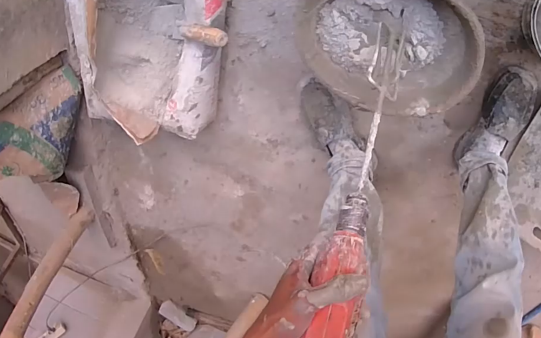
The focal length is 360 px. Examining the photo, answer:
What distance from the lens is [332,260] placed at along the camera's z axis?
0.35 meters

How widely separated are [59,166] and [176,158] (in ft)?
1.18

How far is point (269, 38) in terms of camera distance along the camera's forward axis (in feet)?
2.51

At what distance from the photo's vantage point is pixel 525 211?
779mm

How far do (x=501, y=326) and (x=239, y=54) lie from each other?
75.1 centimetres

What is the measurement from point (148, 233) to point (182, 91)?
764 millimetres

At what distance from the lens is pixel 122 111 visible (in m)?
0.79

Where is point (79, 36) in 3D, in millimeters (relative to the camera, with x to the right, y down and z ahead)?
(-441, -320, 711)

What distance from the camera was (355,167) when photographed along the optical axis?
0.75 m

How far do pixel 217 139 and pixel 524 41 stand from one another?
0.78m

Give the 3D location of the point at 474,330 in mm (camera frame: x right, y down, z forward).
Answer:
(300, 231, 433)

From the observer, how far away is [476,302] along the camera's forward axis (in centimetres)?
45.5

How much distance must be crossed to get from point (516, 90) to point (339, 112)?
37.9 cm

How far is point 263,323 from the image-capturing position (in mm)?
330

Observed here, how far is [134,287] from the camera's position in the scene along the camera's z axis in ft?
5.30

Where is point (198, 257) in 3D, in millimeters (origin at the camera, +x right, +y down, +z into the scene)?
(-291, 342, 1386)

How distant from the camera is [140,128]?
793mm
